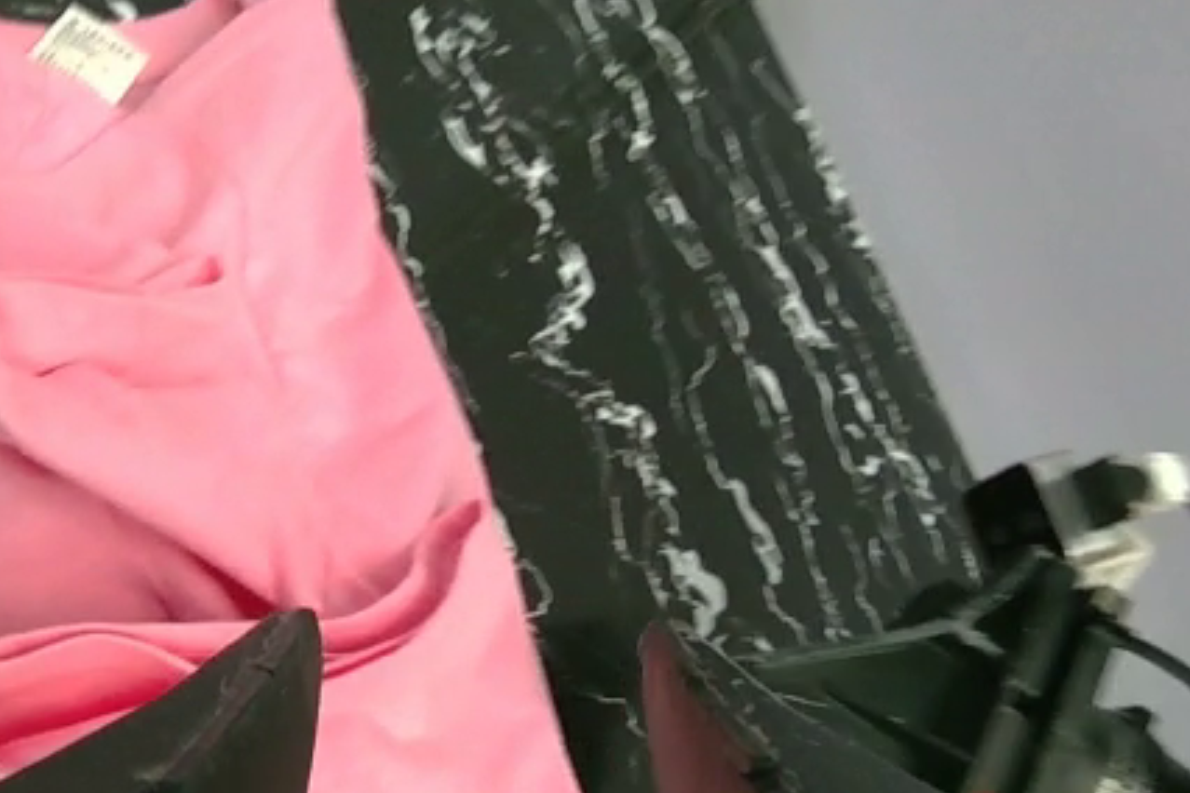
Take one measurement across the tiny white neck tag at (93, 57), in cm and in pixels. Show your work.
Actual span ≈ 3.3 cm
Endpoints: (49, 28), (133, 84)
Apparent span = √((133 − 49)² + (84 − 28)²) = 101 px
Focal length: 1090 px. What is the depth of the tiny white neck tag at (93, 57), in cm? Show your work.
Distance = focal length × actual span ÷ apparent span = 1090 × 3.3 ÷ 101 = 35.6 cm
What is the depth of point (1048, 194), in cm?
60.9
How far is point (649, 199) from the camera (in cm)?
53.7
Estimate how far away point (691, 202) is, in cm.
55.7
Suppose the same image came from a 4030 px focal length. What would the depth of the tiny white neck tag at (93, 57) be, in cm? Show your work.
Distance = focal length × actual span ÷ apparent span = 4030 × 3.3 ÷ 101 = 131.7 cm
